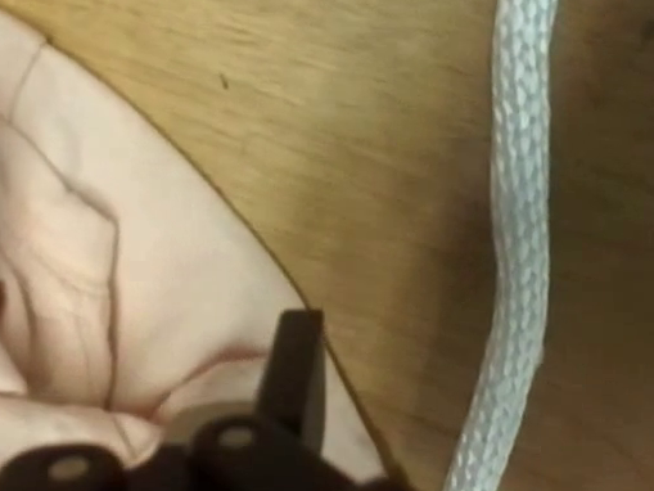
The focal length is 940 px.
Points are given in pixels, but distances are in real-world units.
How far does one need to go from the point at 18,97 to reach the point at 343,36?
0.077m

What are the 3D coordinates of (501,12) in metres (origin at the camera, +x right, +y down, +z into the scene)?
(0.040, -0.054, 0.213)

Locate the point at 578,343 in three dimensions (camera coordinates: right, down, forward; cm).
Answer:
(6.2, 2.4, 23.0)

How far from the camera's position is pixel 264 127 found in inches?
8.89

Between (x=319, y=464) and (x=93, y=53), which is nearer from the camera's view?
(x=319, y=464)

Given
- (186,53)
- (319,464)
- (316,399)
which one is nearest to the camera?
(319,464)

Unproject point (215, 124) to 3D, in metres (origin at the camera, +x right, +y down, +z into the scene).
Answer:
(-0.026, -0.029, 0.227)

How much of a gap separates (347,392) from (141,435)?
0.053 m

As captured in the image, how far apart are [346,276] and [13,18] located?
0.099 meters

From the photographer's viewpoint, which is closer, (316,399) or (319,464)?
(319,464)

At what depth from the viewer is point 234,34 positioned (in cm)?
22.1

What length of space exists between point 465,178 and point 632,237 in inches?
1.69

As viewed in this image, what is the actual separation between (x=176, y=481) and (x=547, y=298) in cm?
13.3

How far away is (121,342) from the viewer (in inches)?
9.28

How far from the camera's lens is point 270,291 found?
0.231 m

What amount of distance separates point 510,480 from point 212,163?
0.110m

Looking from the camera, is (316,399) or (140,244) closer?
(316,399)

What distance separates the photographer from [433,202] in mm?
226

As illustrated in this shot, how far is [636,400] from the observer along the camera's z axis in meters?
0.232

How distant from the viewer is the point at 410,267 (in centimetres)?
23.0

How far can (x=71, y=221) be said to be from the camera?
0.227 metres

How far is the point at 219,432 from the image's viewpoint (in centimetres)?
11.7

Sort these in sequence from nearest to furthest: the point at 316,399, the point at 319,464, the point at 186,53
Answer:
the point at 319,464, the point at 316,399, the point at 186,53
